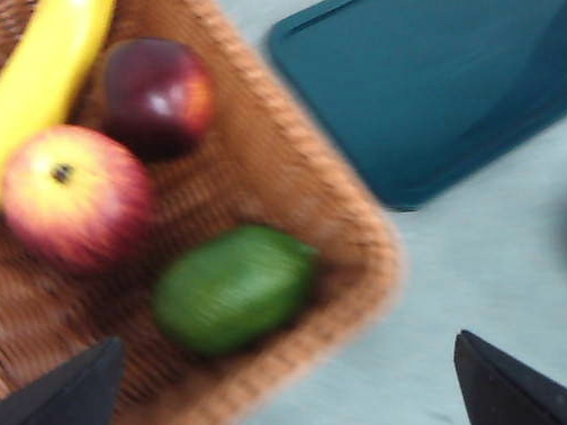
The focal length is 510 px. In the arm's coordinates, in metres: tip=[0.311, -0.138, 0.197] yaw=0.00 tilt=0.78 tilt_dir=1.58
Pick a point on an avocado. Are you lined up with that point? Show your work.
Avocado: pixel (232, 288)
Going straight down, the gripper lands at: (295, 409)
Error right in the picture ≈ -0.030 m
Error up in the picture ≈ 0.049 m
Picture right, in the arm's axes = (cos(yaw), sin(yaw)) = (cos(0.00), sin(0.00)) = (1.000, 0.000)
Picture up, in the arm's axes = (-sin(yaw), cos(yaw)) = (0.000, 1.000)
Move = error right × picture right + error up × picture up = -0.030 × (1.000, 0.000) + 0.049 × (0.000, 1.000) = (-0.030, 0.049) m
Goal = tip + move = (0.311, -0.138) + (-0.030, 0.049) = (0.281, -0.089) m
Length of the move = √((-0.030)² + 0.049²) = 0.057 m
Lined up (within 0.02 m)? 0.057 ≥ 0.02, so no
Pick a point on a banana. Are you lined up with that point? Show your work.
Banana: pixel (36, 73)
Going straight down, the gripper lands at: (295, 409)
Error right in the picture ≈ -0.149 m
Error up in the picture ≈ 0.178 m
Picture right, in the arm's axes = (cos(yaw), sin(yaw)) = (cos(0.00), sin(0.00)) = (1.000, 0.000)
Picture up, in the arm's axes = (-sin(yaw), cos(yaw)) = (0.000, 1.000)
Move = error right × picture right + error up × picture up = -0.149 × (1.000, 0.000) + 0.178 × (0.000, 1.000) = (-0.149, 0.178) m
Goal = tip + move = (0.311, -0.138) + (-0.149, 0.178) = (0.162, 0.040) m
Length of the move = √((-0.149)² + 0.178²) = 0.232 m
Lined up (within 0.02 m)? 0.232 ≥ 0.02, so no
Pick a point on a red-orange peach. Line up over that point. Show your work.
Red-orange peach: pixel (74, 193)
Going straight down, the gripper lands at: (295, 409)
Error right in the picture ≈ -0.105 m
Error up in the picture ≈ 0.091 m
Picture right, in the arm's axes = (cos(yaw), sin(yaw)) = (cos(0.00), sin(0.00)) = (1.000, 0.000)
Picture up, in the arm's axes = (-sin(yaw), cos(yaw)) = (0.000, 1.000)
Move = error right × picture right + error up × picture up = -0.105 × (1.000, 0.000) + 0.091 × (0.000, 1.000) = (-0.105, 0.091) m
Goal = tip + move = (0.311, -0.138) + (-0.105, 0.091) = (0.206, -0.047) m
Length of the move = √((-0.105)² + 0.091²) = 0.139 m
Lined up to begin with (within 0.02 m)? 0.139 ≥ 0.02, so no
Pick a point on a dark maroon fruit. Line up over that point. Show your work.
Dark maroon fruit: pixel (156, 92)
Going straight down, the gripper lands at: (295, 409)
Error right in the picture ≈ -0.075 m
Error up in the picture ≈ 0.158 m
Picture right, in the arm's axes = (cos(yaw), sin(yaw)) = (cos(0.00), sin(0.00)) = (1.000, 0.000)
Picture up, in the arm's axes = (-sin(yaw), cos(yaw)) = (0.000, 1.000)
Move = error right × picture right + error up × picture up = -0.075 × (1.000, 0.000) + 0.158 × (0.000, 1.000) = (-0.075, 0.158) m
Goal = tip + move = (0.311, -0.138) + (-0.075, 0.158) = (0.236, 0.020) m
Length of the move = √((-0.075)² + 0.158²) = 0.175 m
Lined up to begin with (within 0.02 m)? 0.175 ≥ 0.02, so no
